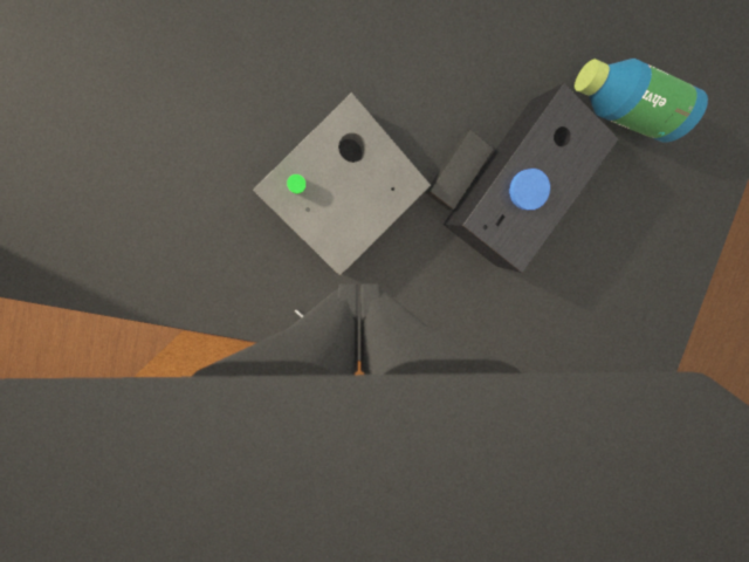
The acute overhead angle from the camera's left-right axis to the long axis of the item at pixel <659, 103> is 16 deg.
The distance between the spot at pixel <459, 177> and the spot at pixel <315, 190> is 6 inches.
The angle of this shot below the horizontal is 75 deg.
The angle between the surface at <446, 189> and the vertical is 90 deg.
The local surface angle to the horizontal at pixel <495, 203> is 0 deg.
